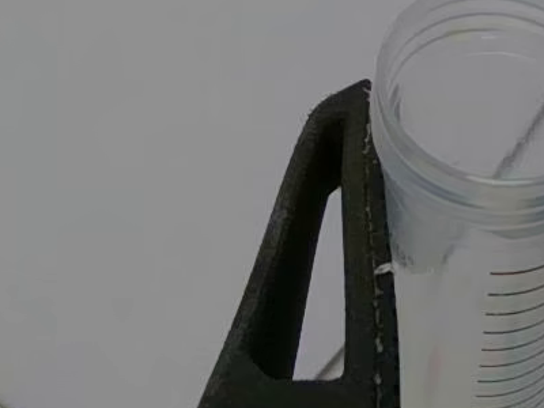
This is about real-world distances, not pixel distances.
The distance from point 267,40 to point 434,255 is 16.6 centimeters.
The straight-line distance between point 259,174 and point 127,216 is 6.0 centimeters.
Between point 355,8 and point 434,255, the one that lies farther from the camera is point 355,8.
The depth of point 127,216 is 35.5 centimeters.
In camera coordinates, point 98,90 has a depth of 33.0 centimeters.
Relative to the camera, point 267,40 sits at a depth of 30.0 centimeters.
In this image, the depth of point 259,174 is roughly 32.7 centimeters.
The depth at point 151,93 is 32.4 centimeters.
